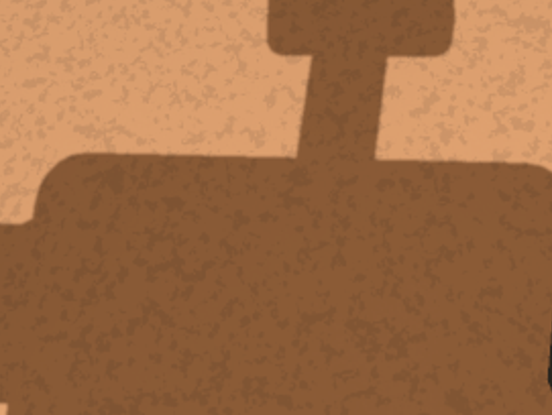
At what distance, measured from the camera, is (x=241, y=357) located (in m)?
0.154

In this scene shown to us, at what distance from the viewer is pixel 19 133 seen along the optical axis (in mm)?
175

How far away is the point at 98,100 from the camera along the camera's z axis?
17.4 cm

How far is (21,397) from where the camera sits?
6.28 inches

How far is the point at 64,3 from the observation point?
182 millimetres

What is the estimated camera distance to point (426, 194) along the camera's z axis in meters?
0.156

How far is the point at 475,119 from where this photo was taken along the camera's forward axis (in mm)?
159

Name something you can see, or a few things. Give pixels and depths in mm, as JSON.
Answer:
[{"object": "box", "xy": [369, 236], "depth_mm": 156}]
